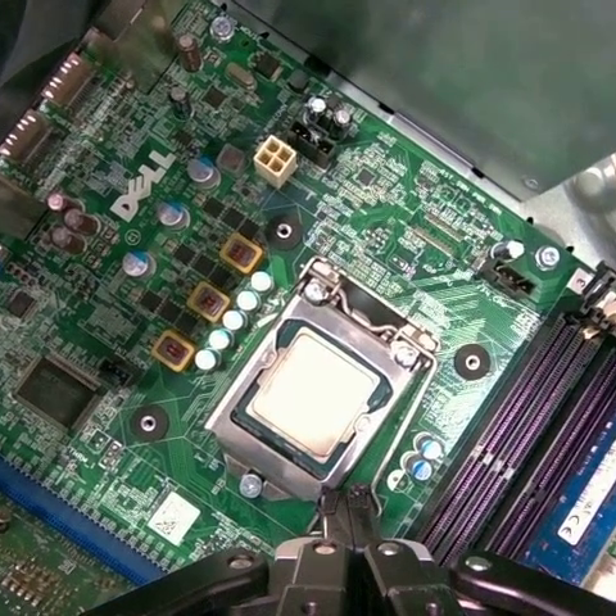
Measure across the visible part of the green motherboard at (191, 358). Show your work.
Actual span ≈ 15.9 cm
Opposite edges: (85, 515), (361, 107)
Apparent span = sqrt((361 - 85)^2 + (515 - 107)^2) = 493 px
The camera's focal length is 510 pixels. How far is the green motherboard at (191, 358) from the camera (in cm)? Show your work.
Depth = focal length * actual span / apparent span = 510 * 15.9 / 493 = 16.4 cm
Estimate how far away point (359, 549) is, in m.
0.12
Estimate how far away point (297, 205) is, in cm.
16.7
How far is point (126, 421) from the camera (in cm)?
16.0
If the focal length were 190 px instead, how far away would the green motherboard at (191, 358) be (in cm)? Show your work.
Depth = focal length * actual span / apparent span = 190 * 15.9 / 493 = 6.1 cm
